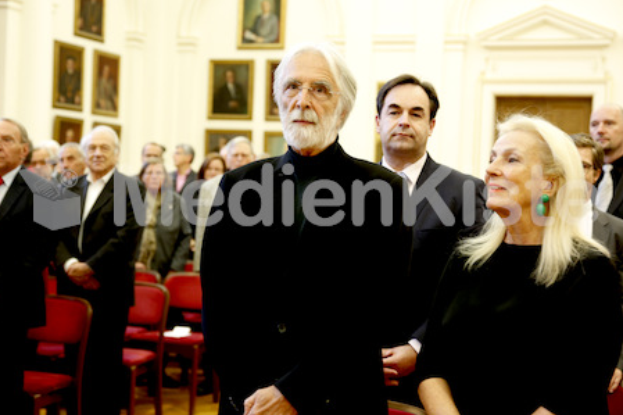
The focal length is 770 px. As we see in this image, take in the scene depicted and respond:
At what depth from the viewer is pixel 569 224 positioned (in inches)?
93.4

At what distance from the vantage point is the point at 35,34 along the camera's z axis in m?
11.2

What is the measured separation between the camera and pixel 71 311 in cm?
483

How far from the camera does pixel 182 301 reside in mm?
6595

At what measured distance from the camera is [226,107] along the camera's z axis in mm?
14394

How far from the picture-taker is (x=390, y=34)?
13292 millimetres

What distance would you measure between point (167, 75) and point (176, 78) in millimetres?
187

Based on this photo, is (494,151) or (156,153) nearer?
(494,151)

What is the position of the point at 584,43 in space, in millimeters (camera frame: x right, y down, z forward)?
(4436, -2658, 12419)

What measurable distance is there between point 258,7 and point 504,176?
40.6 ft

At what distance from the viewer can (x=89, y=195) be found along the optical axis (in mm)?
5383

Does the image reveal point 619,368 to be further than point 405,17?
No

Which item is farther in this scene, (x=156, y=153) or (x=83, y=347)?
(x=156, y=153)

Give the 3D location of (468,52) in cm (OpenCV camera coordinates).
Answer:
(268, -266, 1308)

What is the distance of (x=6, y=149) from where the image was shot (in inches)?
178

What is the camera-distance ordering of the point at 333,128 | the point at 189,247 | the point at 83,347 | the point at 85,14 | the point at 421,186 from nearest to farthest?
1. the point at 333,128
2. the point at 421,186
3. the point at 83,347
4. the point at 189,247
5. the point at 85,14

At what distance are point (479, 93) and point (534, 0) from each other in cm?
177

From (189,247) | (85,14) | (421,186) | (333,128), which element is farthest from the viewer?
(85,14)

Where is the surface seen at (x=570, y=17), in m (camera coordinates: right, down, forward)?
(4.22, -3.09, 12.43)

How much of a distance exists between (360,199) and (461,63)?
1119 cm

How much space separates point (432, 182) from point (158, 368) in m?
3.19

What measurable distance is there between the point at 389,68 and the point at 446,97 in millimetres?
1143

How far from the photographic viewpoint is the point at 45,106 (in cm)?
1143
